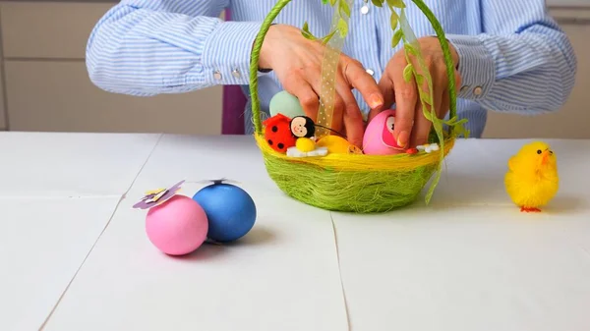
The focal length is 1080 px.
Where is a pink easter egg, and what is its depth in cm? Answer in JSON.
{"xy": [177, 226], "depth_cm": 79.7}
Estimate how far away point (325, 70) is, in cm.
89.2
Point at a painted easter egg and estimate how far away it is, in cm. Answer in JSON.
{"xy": [226, 211], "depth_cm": 82.1}
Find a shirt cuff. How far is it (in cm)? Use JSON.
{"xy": [473, 67], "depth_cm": 102.9}
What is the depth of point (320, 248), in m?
0.833
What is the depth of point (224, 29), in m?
1.047
